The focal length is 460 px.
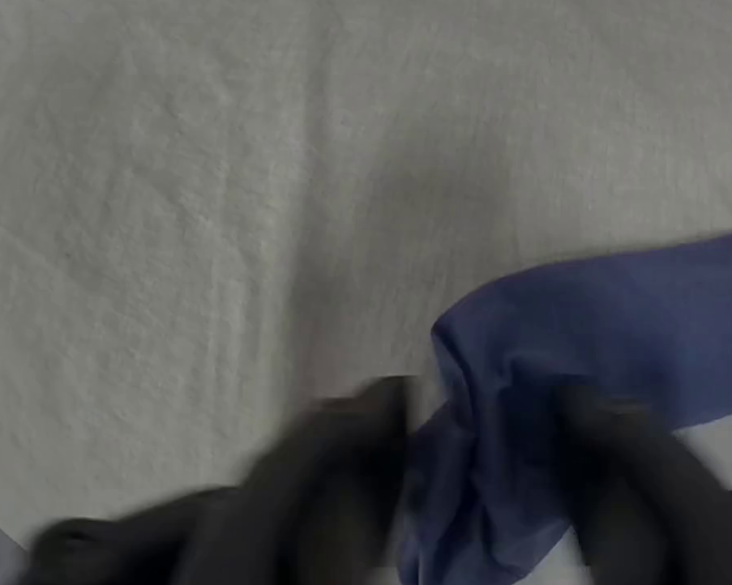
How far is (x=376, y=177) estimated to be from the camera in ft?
0.501

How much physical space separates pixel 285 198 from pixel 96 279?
3.14 inches

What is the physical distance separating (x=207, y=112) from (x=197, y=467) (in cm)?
12.8

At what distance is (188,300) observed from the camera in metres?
0.151

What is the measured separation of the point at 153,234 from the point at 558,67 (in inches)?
6.66

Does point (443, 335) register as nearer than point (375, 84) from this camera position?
Yes

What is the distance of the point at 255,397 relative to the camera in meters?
0.140

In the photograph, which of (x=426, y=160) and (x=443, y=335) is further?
(x=426, y=160)

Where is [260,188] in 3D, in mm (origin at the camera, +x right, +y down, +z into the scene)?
(-38, -34, 157)

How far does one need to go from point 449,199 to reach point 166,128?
117 mm

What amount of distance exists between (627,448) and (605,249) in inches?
3.31

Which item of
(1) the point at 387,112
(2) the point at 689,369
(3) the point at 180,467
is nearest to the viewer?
(2) the point at 689,369

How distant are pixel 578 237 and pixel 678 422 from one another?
69 millimetres

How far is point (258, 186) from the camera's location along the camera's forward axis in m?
0.157

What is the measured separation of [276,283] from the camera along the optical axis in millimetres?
148

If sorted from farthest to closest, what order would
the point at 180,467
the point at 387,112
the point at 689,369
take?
the point at 387,112, the point at 180,467, the point at 689,369

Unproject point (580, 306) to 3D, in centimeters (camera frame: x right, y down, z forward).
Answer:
(6.2, 0.6, 12.6)

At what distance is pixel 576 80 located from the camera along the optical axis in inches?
6.03

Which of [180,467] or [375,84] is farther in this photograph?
[375,84]

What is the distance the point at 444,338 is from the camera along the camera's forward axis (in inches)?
5.01

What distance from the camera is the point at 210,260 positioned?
153mm

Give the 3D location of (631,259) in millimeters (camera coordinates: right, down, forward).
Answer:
(84, -8, 131)

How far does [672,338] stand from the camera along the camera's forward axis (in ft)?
0.388
